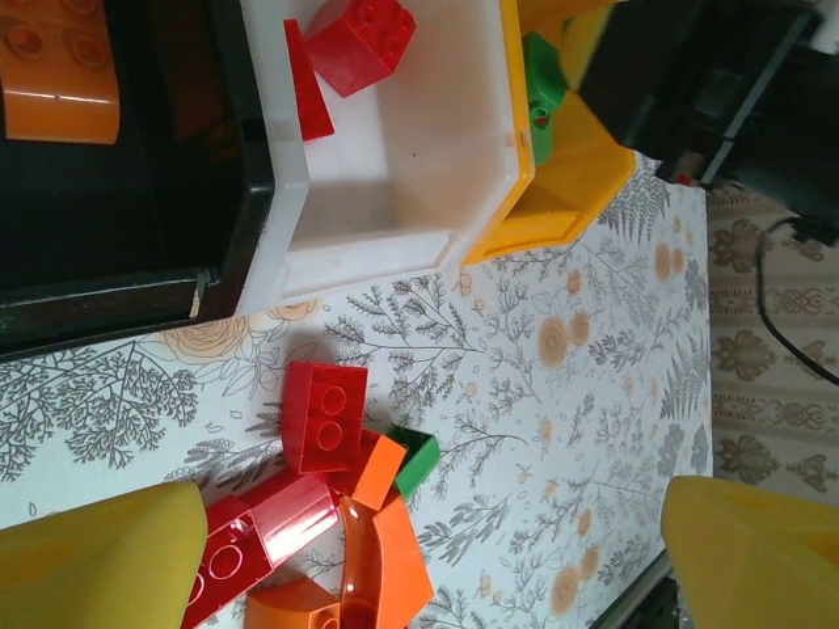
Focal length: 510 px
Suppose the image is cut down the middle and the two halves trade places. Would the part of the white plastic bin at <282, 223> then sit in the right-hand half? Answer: yes
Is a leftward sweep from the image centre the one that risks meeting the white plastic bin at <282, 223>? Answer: yes
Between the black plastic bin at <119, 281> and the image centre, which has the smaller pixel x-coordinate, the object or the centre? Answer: the object
